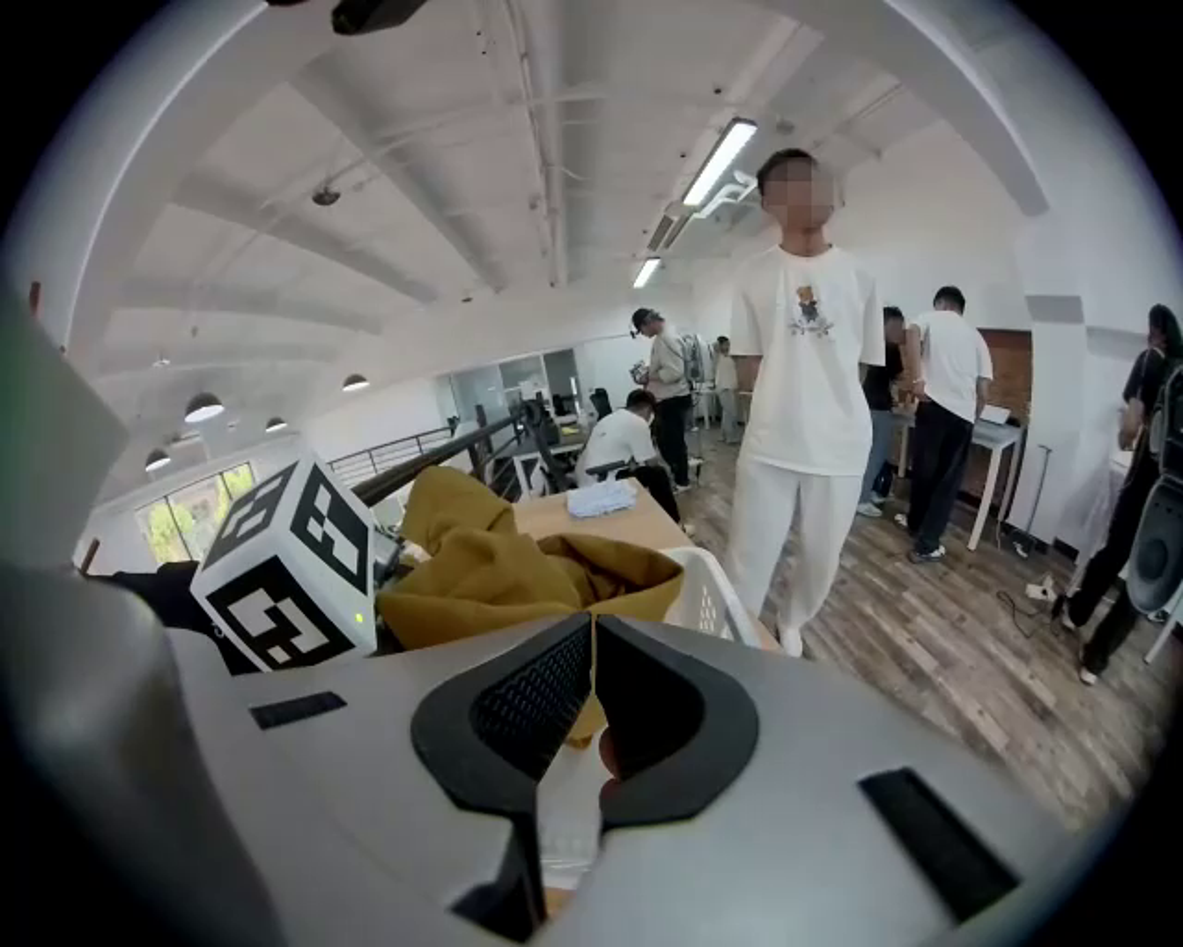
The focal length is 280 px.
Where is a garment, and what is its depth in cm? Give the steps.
Location: (618, 439)
Edges: (581, 456), (648, 429)
Apparent span = √((648 − 581)² + (456 − 429)²) = 72 px
Real span ≈ 43.6 cm
Distance = focal length × real span / apparent span = 280 × 43.6 / 72 = 169.6 cm
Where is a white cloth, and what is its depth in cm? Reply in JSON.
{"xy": [806, 313], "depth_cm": 52.2}
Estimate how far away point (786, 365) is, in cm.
60.2
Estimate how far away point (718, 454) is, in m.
3.484
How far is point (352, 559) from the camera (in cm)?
11.7
